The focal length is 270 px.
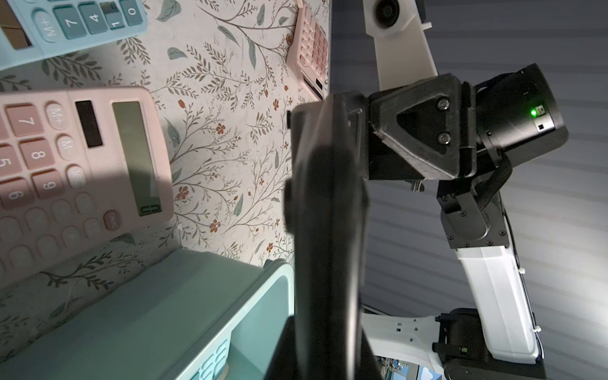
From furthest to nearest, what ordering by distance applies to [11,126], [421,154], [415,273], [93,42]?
[415,273], [93,42], [11,126], [421,154]

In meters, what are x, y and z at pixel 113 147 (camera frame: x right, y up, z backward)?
(-0.153, 0.033, -0.228)

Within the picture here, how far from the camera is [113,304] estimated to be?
259mm

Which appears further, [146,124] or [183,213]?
[183,213]

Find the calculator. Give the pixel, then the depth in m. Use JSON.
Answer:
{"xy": [312, 51], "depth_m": 0.481}

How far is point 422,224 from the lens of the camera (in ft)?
2.356

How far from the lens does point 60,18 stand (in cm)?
18.8

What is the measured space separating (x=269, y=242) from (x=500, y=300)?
362 millimetres

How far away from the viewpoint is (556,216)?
0.560 metres

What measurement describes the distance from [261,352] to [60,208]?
0.870ft

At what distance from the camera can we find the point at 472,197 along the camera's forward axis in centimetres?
24.8

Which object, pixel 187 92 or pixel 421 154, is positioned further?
pixel 187 92

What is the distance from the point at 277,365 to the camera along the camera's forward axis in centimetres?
7.4

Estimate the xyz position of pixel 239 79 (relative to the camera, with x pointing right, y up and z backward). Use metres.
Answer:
(-0.087, 0.143, -0.372)

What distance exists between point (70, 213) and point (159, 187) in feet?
0.209

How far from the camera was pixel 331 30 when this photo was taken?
64.4cm

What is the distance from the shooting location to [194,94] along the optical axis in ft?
1.037

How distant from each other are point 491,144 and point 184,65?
0.312m
